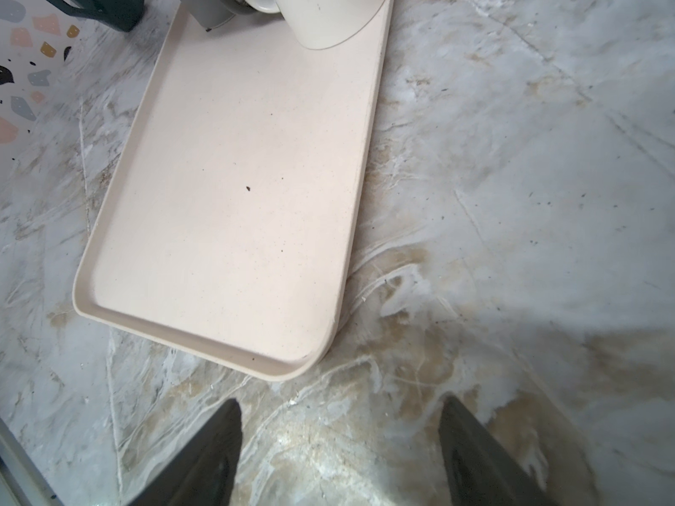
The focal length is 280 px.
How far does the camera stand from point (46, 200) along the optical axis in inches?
15.11

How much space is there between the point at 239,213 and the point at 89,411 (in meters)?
0.191

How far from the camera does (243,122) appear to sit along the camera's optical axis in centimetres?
23.9

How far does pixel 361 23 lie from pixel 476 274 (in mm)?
189

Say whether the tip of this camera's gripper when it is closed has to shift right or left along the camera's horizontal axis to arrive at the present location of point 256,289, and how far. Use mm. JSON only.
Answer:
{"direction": "left", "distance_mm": 55}

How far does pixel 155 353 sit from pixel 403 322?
188 millimetres

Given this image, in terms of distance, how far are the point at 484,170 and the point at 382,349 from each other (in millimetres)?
99

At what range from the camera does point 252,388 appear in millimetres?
170

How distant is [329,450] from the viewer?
0.463 ft

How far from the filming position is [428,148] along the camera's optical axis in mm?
160

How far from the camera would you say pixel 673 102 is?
0.118 meters

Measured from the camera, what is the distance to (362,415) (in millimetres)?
139

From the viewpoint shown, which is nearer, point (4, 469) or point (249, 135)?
point (249, 135)

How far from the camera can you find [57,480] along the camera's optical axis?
0.222m

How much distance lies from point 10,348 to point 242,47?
1.275 ft

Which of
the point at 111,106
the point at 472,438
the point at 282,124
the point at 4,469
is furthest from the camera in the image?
the point at 111,106

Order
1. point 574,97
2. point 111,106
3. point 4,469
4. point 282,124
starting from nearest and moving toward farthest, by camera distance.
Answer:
point 574,97 → point 282,124 → point 4,469 → point 111,106

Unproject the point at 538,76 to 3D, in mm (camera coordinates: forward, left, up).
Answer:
(145, -104, 85)

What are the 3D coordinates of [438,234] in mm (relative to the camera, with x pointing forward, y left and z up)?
(145, -52, 9)

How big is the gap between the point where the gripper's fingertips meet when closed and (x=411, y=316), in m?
0.061

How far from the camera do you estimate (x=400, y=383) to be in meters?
0.136

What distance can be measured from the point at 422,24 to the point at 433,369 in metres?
0.199

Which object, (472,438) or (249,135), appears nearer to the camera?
(472,438)

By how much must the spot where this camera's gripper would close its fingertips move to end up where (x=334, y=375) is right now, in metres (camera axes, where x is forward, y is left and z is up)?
(0.055, 0.004, -0.010)

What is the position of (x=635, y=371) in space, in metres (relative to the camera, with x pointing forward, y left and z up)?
(0.102, -0.109, -0.041)

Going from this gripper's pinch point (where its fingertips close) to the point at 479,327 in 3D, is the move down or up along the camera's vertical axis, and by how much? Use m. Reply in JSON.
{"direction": "up", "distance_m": 0.019}

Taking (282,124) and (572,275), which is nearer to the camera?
(572,275)
